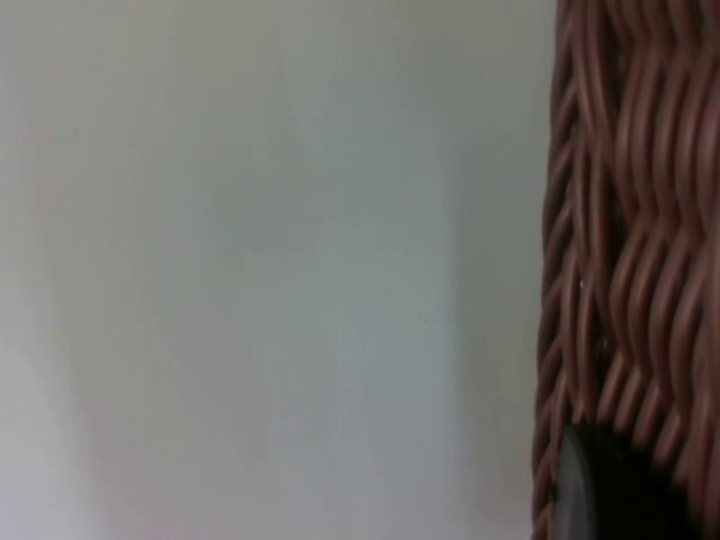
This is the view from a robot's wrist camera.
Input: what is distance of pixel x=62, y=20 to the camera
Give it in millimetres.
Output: 190
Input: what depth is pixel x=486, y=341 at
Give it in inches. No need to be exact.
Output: 11
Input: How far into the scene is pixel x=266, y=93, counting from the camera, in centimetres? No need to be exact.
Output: 22
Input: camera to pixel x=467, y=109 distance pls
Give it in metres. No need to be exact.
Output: 0.25
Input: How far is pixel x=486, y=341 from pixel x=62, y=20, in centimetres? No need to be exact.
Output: 18
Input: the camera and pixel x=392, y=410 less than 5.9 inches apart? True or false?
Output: false
